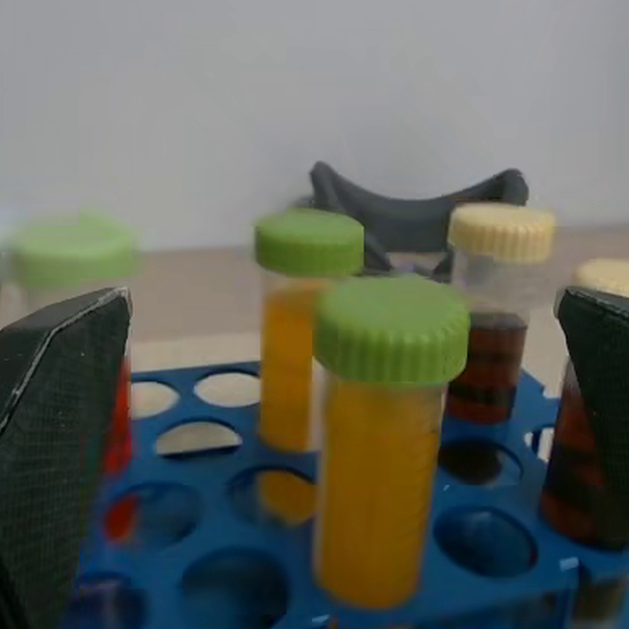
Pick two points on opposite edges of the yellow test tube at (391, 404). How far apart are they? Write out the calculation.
True size ≈ 7.7 cm
Edges: (391, 277), (391, 607)
Size in pixels = 607 - 277 = 330 px
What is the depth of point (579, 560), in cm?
16.4
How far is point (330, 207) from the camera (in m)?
0.559
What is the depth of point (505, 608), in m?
0.156
